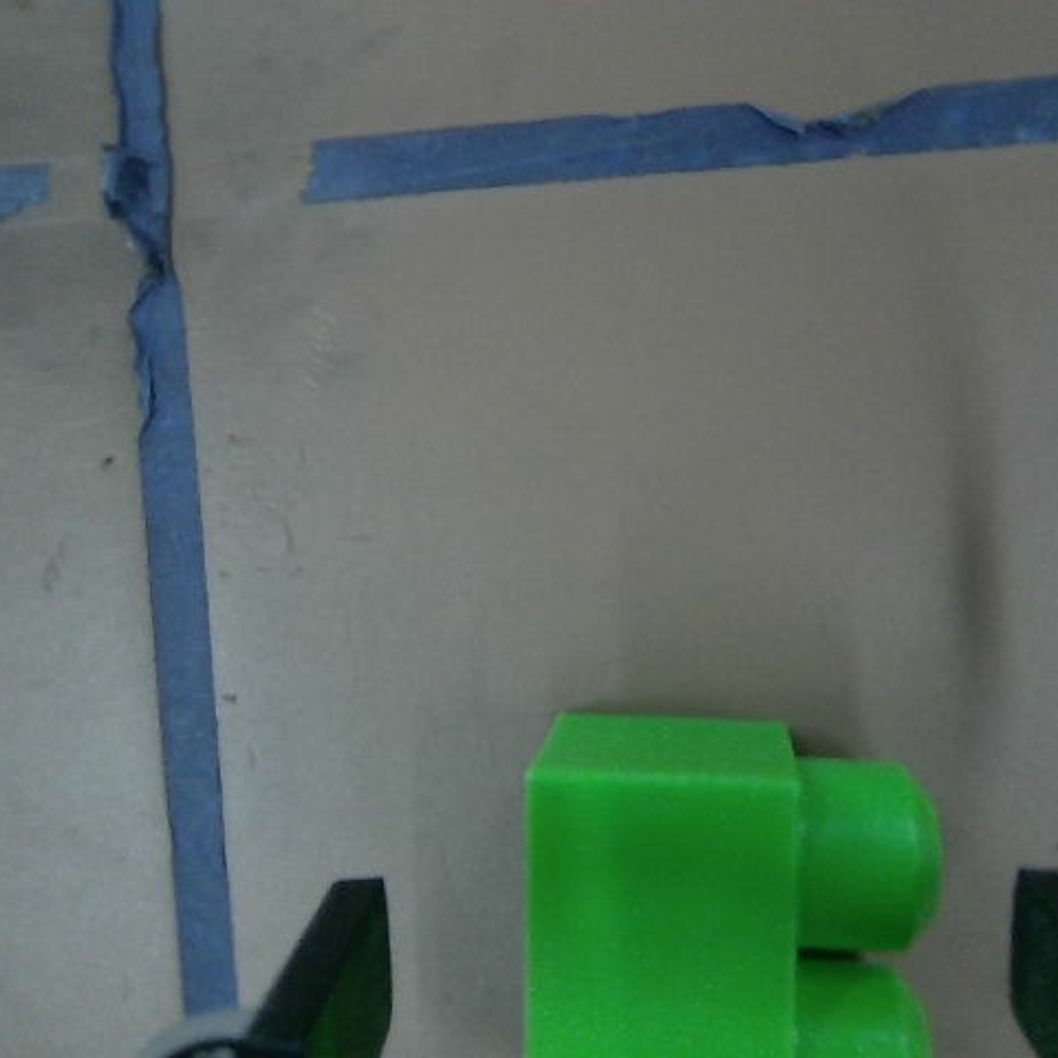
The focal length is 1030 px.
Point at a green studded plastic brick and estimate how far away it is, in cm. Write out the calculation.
Position in the image: (699, 858)
Edge pixels: (530, 886), (937, 886)
Span in the image = 937 − 530 = 407 px
Actual span ≈ 5.7 cm
Distance = focal length × actual span / span in the image = 1030 × 5.7 / 407 = 14.4 cm
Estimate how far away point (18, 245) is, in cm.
17.5
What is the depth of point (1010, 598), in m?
0.16
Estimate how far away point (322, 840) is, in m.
0.18
